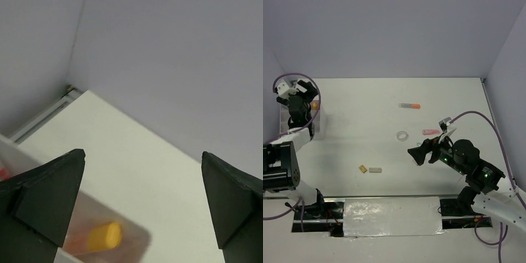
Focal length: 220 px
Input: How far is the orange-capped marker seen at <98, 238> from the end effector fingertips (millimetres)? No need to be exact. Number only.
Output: 114
